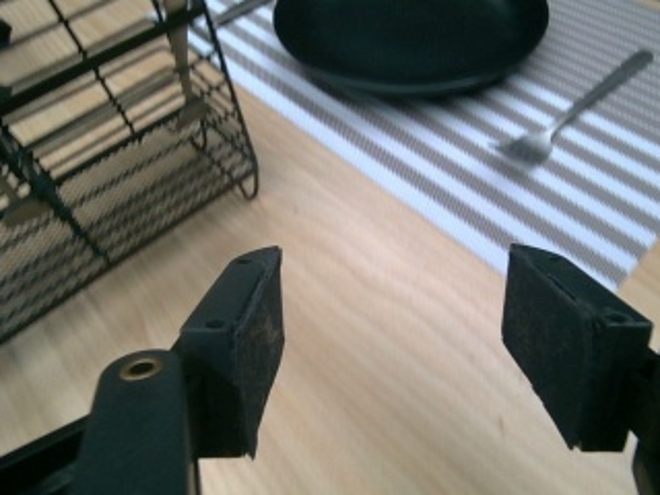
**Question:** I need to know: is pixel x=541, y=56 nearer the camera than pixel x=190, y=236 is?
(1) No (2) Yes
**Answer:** 1

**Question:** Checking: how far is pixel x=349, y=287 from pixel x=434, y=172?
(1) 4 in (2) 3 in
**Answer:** 1

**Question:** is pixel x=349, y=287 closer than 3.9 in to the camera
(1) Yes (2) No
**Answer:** 2

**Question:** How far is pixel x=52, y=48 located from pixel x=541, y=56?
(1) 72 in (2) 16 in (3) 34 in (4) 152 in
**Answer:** 2

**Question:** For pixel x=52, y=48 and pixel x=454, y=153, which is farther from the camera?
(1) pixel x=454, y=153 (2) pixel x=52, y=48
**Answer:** 2

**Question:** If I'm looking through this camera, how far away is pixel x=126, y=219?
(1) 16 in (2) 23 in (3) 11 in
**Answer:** 3

